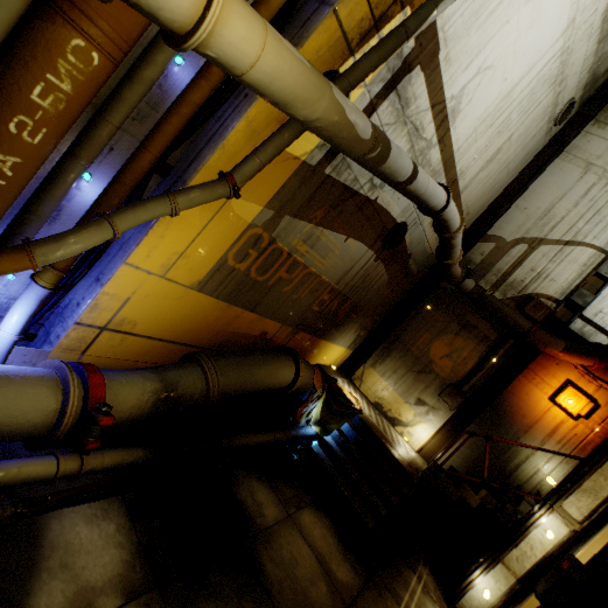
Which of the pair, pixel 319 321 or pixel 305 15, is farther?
pixel 319 321

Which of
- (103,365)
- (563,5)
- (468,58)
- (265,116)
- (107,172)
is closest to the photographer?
(107,172)

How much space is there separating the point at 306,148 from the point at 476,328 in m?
8.70

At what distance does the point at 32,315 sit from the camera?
14.4 ft

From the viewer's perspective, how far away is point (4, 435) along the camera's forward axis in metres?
3.66

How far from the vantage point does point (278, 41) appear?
2866 millimetres

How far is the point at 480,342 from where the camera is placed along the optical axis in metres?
11.5

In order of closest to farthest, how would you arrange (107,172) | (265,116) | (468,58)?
(107,172) → (265,116) → (468,58)

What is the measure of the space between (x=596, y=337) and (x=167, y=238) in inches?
443

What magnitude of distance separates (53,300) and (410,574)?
28.0 ft

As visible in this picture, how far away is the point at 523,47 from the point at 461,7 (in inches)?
109

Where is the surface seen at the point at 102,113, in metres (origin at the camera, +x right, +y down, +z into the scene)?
(-2.00, -1.89, 3.51)

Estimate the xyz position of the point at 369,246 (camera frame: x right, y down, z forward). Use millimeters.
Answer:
(1524, -1375, 8707)

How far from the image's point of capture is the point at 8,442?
4.06m

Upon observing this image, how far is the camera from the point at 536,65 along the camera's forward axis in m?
8.11

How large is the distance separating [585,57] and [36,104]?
12482 millimetres

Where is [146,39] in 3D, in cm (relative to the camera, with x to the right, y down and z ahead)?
(-163, -274, 361)

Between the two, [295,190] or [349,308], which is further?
[349,308]

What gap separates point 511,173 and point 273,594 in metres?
12.2

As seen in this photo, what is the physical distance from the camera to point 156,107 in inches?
162

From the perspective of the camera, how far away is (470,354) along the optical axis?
11579mm

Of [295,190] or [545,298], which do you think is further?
[545,298]

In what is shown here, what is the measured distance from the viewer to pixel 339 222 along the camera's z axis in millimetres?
7237
